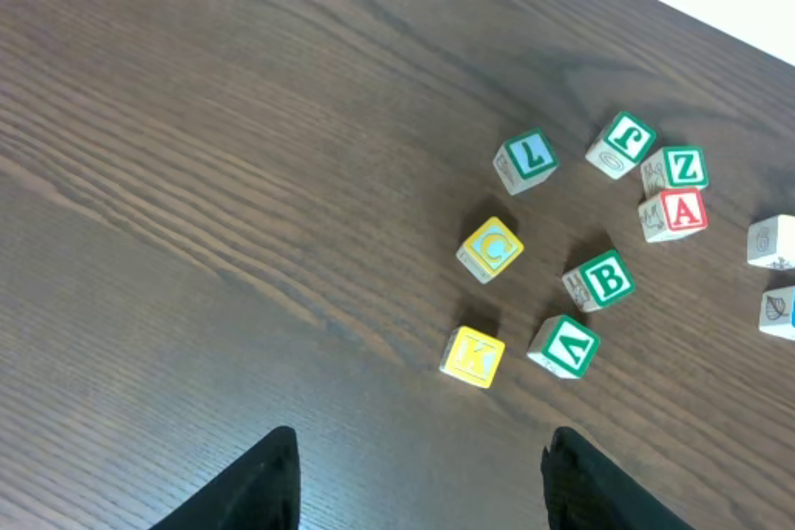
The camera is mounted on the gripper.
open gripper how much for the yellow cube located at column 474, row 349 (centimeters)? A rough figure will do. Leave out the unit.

3

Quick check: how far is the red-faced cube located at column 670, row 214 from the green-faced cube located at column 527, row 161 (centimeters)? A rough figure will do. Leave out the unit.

10

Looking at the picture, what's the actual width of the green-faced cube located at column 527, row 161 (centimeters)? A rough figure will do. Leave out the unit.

4

